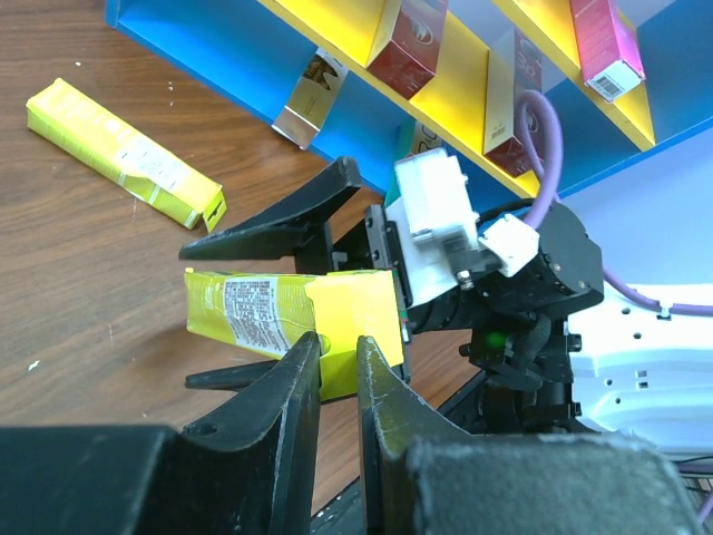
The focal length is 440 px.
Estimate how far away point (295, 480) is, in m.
0.083
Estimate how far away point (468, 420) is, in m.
0.523
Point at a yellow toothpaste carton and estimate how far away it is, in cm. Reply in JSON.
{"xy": [62, 114], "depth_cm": 35.7}
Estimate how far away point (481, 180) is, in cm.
60.2
